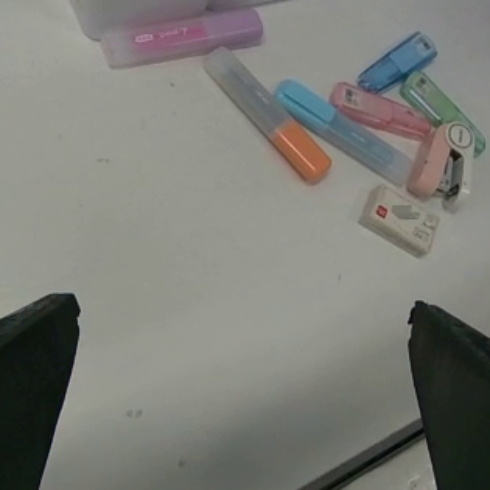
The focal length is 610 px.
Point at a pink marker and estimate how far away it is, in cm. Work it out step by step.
Position in the image: (238, 28)
Opposite edges: (104, 51), (262, 25)
Size in pixels = sqrt((262 - 104)^2 + (51 - 25)^2) = 160 px
Physical size: about 11.6 cm
Depth = focal length * physical size / size in pixels = 610 * 11.6 / 160 = 44.2 cm
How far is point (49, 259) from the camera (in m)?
0.366
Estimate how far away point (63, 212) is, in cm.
37.7
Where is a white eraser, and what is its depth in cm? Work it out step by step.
Position in the image: (397, 218)
Opposite edges: (368, 202), (432, 240)
Size in pixels = sqrt((432 - 368)^2 + (240 - 202)^2) = 74 px
Physical size: about 5.5 cm
Depth = focal length * physical size / size in pixels = 610 * 5.5 / 74 = 45.3 cm
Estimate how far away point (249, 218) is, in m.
0.417
